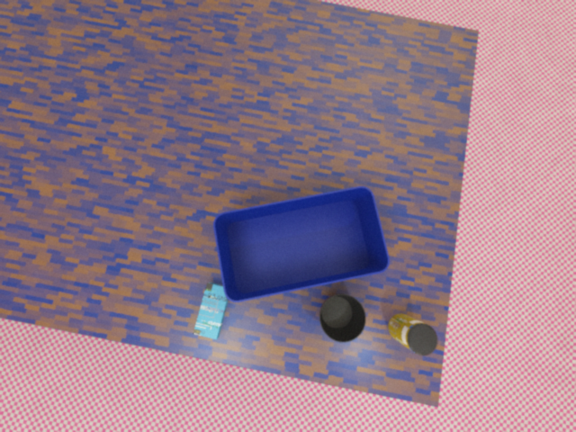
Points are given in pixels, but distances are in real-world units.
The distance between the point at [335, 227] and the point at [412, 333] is 30.1cm.
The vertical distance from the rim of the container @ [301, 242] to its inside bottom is 13.9cm.
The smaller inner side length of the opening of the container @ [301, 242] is 18.5cm.
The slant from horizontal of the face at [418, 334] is 0°.
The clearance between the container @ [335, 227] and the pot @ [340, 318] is 3.5cm.
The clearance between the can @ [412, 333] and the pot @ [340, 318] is 8.0cm.
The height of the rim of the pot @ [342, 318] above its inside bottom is 7.3cm.
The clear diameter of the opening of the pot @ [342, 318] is 10.3cm.
